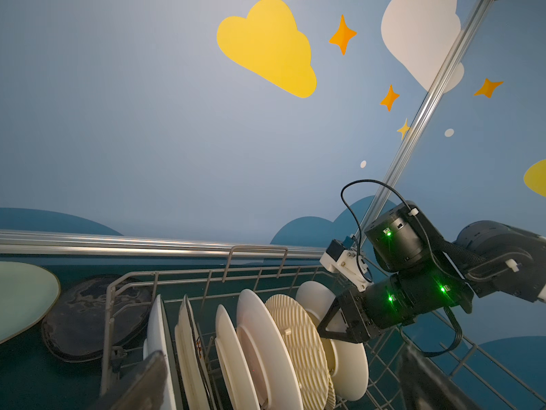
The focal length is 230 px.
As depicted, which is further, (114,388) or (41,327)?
(41,327)

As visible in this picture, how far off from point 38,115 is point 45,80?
5.4 cm

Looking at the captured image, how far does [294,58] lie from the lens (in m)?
0.55

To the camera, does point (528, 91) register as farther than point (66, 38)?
Yes

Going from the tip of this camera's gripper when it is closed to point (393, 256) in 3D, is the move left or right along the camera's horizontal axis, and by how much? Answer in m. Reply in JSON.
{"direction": "right", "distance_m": 0.141}

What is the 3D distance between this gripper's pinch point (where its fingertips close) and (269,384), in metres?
0.22

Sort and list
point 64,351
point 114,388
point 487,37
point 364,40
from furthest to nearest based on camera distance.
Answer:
point 487,37, point 364,40, point 64,351, point 114,388

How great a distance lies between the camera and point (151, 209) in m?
0.54

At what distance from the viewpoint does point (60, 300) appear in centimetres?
41.2

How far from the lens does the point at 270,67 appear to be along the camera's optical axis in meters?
0.53

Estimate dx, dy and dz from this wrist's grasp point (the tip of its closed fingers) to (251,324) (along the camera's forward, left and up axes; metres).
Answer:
(0.211, 0.031, -0.092)

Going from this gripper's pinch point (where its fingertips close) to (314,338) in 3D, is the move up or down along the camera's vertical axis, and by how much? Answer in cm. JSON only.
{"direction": "down", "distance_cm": 11.5}

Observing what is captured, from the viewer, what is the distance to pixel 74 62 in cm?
40.1

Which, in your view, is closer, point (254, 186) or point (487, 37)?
point (254, 186)

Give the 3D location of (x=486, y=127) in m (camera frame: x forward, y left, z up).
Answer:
(0.669, -0.628, 0.210)

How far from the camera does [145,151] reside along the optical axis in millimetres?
493

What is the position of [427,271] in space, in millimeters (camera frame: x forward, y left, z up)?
(249, -177, -72)

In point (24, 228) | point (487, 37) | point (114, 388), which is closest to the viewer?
point (114, 388)

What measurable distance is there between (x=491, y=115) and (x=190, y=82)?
32.05 inches

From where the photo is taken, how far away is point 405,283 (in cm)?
26.3

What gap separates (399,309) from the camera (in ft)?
0.86

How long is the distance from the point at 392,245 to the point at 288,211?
0.48m

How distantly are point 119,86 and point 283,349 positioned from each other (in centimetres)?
48.2

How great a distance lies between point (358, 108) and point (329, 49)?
18.0 centimetres

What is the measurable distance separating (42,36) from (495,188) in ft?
3.33

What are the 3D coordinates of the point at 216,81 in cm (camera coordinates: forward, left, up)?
(49.7, 11.3, 22.9)

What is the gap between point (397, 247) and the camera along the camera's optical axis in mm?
258
